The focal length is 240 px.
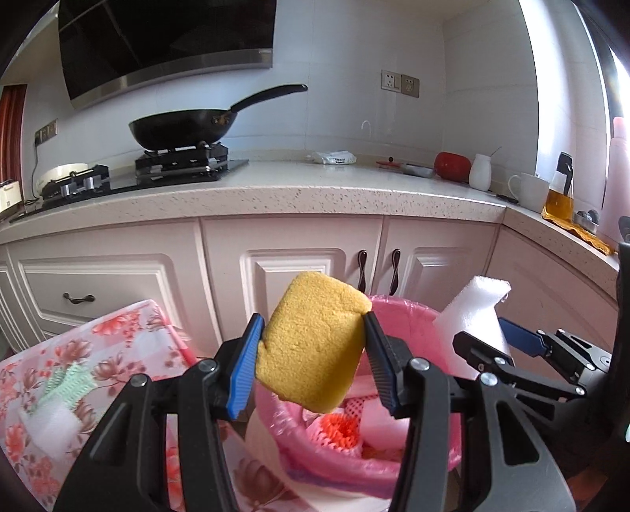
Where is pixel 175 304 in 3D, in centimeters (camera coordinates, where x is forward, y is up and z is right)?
(39.9, -8.6, -26.1)

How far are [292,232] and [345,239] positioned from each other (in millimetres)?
85

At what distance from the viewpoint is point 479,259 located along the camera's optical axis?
452 millimetres

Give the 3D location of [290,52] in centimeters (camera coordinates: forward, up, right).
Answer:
(64.1, 75.2, -8.5)

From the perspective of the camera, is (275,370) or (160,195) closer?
(275,370)

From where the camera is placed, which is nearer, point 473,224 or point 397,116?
point 473,224

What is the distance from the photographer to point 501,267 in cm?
41.6

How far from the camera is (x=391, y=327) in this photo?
1.016 ft

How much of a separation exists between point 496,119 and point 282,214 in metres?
0.790

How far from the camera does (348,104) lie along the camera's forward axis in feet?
2.512

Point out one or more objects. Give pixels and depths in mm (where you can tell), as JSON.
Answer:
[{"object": "green scrap", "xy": [72, 382]}, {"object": "yellow sponge", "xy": [312, 340], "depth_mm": 109}, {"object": "black wok", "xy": [185, 128], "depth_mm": 428}, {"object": "floral cloth", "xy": [118, 339], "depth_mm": 276}, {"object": "countertop", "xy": [315, 188], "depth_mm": 314}, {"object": "pink-lined bin", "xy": [414, 311], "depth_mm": 293}]

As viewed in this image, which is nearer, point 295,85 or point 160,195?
point 160,195

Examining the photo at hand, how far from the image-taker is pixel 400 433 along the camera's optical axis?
225 millimetres

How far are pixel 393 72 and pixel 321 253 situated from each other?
0.851 meters

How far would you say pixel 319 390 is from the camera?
4.00 inches

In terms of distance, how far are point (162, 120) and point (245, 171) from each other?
23.6cm

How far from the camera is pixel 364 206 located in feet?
1.099

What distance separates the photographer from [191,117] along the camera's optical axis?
41.1cm
